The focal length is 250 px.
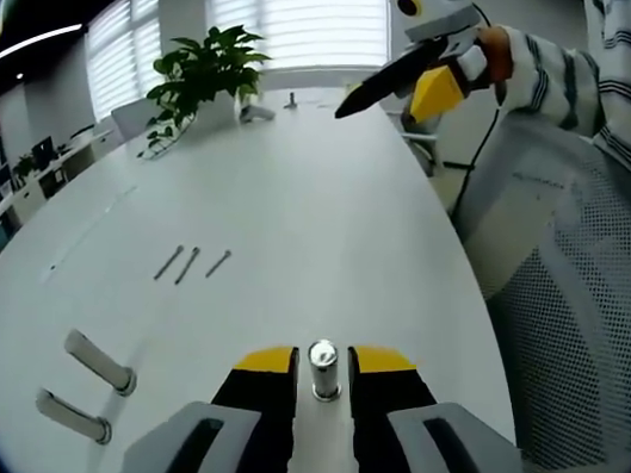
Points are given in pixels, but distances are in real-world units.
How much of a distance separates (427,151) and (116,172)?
54.85 inches

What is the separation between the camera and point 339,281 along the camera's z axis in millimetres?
218

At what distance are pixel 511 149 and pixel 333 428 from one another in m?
0.31

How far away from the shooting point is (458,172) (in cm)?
215.9

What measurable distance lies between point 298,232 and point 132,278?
0.20 metres

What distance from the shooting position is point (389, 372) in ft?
0.27

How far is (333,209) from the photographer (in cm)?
31.0

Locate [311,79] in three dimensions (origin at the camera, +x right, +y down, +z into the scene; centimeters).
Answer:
(-3.7, -144.8, 200.2)

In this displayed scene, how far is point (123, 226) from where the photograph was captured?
1.021 ft

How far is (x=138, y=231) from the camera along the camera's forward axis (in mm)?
297

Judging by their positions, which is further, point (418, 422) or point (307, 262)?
point (307, 262)

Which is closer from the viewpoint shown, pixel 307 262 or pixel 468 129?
pixel 307 262

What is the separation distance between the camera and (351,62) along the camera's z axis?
6.224 feet

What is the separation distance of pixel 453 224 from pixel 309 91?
144.4 cm

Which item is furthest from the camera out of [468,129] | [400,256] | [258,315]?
[468,129]

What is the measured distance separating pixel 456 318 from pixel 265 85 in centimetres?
250.1

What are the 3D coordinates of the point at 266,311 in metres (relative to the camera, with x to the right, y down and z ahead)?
(-0.040, 0.061, 0.196)

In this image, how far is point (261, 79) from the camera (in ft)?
6.70

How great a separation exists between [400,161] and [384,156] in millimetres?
33

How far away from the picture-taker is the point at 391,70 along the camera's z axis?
0.21m

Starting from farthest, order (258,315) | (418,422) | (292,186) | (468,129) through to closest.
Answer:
(468,129), (292,186), (258,315), (418,422)

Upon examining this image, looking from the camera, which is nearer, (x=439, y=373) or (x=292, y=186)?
(x=439, y=373)

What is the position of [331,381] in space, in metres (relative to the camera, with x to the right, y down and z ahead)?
(0.008, 0.076, 0.116)
